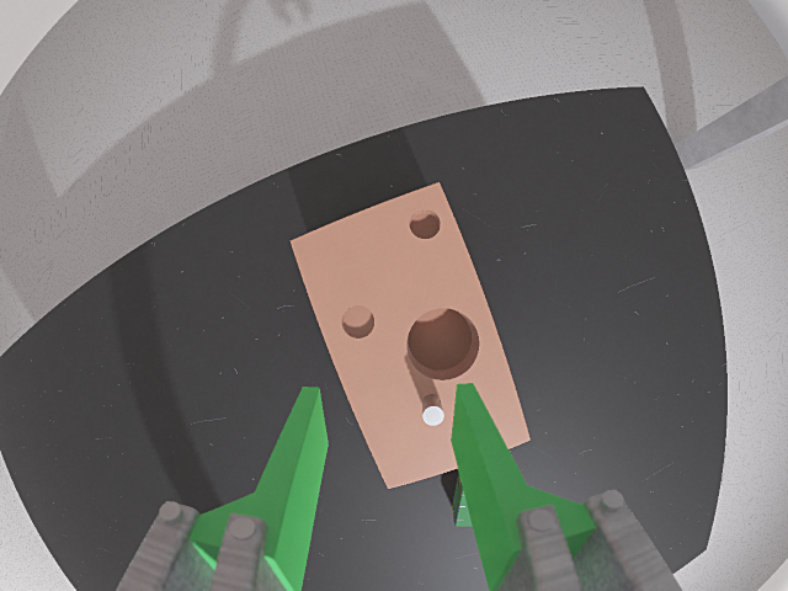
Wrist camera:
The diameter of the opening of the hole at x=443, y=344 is 4.4 centimetres.
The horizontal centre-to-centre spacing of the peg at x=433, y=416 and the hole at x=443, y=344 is 3.7 centimetres.
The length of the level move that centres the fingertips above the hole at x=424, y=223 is 8.1 centimetres.
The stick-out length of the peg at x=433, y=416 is 2.3 centimetres.
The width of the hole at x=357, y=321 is 2.0 centimetres.
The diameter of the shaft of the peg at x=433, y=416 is 1.2 centimetres.
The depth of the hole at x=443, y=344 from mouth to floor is 2.8 centimetres.
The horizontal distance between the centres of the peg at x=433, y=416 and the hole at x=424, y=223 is 11.0 centimetres.
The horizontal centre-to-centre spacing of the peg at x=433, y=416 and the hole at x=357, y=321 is 6.8 centimetres.
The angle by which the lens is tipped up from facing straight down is 4°.
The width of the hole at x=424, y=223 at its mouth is 1.9 centimetres.
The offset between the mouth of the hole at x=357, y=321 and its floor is 0.5 centimetres.
